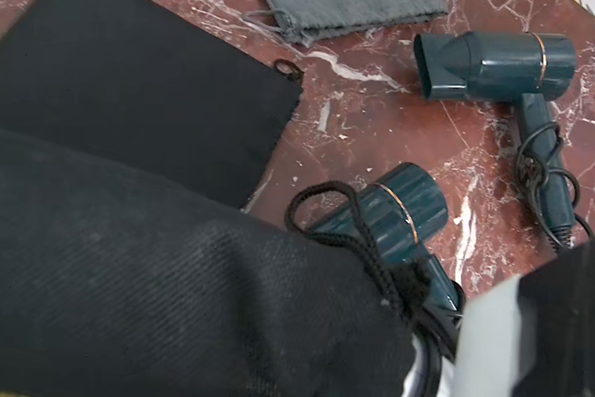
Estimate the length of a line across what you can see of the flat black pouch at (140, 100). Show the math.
Real size ≈ 25.1 cm
Edge pixels: (5, 32), (268, 164)
Apparent size = sqrt((268 - 5)^2 + (164 - 32)^2) = 294 px
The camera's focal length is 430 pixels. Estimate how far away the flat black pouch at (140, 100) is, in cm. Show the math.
Distance = focal length * real size / apparent size = 430 * 25.1 / 294 = 36.7 cm
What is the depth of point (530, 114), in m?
0.436
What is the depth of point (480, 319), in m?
0.095
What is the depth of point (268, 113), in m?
0.398
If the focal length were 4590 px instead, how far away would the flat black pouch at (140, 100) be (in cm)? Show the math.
Distance = focal length * real size / apparent size = 4590 * 25.1 / 294 = 391.9 cm
